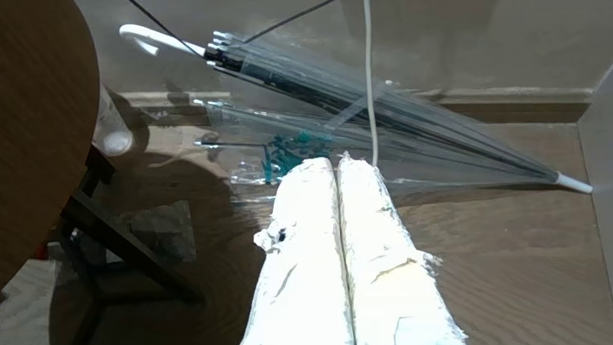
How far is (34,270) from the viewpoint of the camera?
2.484 feet

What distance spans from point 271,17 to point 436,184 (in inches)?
14.02

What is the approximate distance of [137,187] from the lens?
0.832 m

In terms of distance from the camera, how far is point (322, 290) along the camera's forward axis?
0.079 meters

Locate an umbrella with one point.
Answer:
(380, 117)

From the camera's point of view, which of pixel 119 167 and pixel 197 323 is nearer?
pixel 197 323

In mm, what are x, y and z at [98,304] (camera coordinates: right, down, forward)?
(-316, 199, 717)

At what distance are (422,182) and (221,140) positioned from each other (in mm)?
327

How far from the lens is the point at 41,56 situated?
29.3 cm

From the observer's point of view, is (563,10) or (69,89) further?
(563,10)

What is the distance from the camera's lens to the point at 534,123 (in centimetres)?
84.0

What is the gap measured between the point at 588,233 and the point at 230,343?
1.872ft

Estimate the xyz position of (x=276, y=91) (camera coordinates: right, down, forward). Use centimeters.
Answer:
(-4.6, -11.5, 72.1)

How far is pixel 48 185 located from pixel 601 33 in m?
0.690

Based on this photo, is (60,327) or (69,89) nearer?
(69,89)

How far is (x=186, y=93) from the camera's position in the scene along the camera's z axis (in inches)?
32.74

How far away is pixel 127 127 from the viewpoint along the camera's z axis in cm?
87.6

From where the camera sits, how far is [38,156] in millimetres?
296
